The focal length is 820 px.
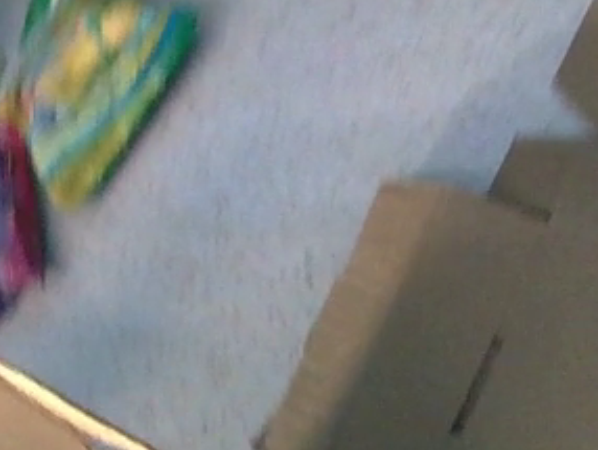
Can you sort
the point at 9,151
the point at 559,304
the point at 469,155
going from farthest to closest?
the point at 9,151, the point at 469,155, the point at 559,304

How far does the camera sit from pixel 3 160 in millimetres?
496

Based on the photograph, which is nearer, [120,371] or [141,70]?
[120,371]

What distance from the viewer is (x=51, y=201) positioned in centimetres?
49.4

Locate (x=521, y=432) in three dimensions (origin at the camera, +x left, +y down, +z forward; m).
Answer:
(-0.080, 0.075, 0.301)

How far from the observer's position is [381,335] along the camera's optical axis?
1.095ft

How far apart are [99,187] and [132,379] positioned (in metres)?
0.12

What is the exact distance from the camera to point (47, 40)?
0.50 m

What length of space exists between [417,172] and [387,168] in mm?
15

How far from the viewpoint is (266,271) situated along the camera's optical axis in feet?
1.30

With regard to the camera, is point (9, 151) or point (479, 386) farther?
point (9, 151)

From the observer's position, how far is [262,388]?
0.37 meters

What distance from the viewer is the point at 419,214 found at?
1.133 ft

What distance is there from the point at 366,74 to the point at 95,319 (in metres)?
0.19

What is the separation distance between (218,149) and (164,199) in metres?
0.04

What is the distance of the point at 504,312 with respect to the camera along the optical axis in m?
0.32

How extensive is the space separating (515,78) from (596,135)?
2.08 inches

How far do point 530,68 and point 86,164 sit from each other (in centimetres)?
24.4

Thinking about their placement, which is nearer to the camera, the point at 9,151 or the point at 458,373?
the point at 458,373

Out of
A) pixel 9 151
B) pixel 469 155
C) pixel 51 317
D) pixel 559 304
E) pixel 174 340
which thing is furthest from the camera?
pixel 9 151

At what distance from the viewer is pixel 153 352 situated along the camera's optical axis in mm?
409

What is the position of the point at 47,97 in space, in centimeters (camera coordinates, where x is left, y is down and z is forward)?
(15.1, -7.6, 48.0)

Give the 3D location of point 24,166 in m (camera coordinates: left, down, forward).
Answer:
(0.170, -0.036, 0.499)
